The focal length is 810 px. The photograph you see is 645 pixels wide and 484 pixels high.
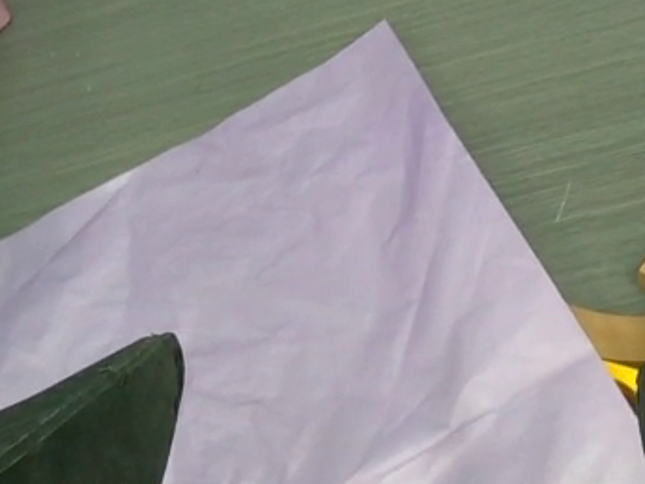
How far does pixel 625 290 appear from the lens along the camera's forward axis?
424 millimetres

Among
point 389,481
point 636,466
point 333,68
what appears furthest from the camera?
point 333,68

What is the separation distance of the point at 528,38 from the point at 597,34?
0.043 meters

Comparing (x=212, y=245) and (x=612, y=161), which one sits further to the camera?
(x=212, y=245)

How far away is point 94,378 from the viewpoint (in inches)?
4.95

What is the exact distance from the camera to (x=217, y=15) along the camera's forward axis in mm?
598

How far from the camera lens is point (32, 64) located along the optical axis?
63.2 cm

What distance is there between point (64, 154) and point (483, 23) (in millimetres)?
299

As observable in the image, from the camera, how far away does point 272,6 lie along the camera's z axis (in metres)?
0.587

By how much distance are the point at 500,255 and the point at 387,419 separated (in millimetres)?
104

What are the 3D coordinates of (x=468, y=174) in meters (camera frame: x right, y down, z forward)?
(0.081, -0.037, 0.442)

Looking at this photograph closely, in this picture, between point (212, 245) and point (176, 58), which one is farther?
point (176, 58)

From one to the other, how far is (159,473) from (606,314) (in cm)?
32.4

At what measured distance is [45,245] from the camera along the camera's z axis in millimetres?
551

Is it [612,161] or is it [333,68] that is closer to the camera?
[612,161]

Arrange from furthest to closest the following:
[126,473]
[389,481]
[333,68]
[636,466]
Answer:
[333,68], [389,481], [636,466], [126,473]

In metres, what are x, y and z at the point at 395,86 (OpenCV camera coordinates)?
(0.046, -0.096, 0.505)

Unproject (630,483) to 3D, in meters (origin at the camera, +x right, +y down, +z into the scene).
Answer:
(0.145, 0.113, 0.361)

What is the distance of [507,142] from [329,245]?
0.406 feet

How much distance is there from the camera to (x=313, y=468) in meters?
0.425

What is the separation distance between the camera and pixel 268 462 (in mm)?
437

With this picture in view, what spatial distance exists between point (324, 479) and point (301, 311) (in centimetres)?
9.9

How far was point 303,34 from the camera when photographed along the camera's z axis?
1.860 ft
